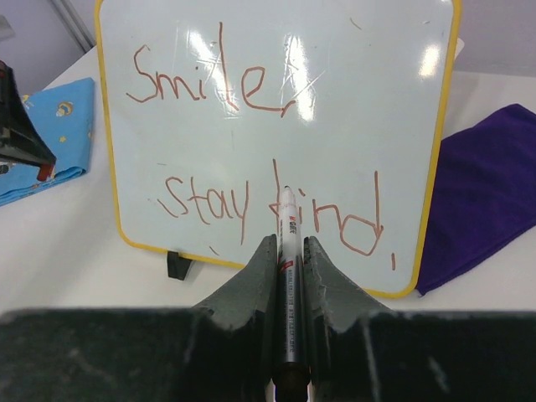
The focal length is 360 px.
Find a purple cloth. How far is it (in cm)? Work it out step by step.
Pixel: (515, 167)
Opposite edges: (452, 136), (520, 233)
Apparent size = √((520 - 452)² + (233 - 136)²) = 118 px
Physical size ≈ 14.8 cm
Distance from the camera = focal length · physical size / apparent size = 360 · 14.8 / 118 = 45.2 cm
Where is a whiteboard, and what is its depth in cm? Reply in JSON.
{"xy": [271, 94], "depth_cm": 33.2}
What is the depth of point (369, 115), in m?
0.312
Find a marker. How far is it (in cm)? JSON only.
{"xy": [291, 370], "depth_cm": 8.8}
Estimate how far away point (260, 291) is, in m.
0.089
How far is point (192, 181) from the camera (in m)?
0.384
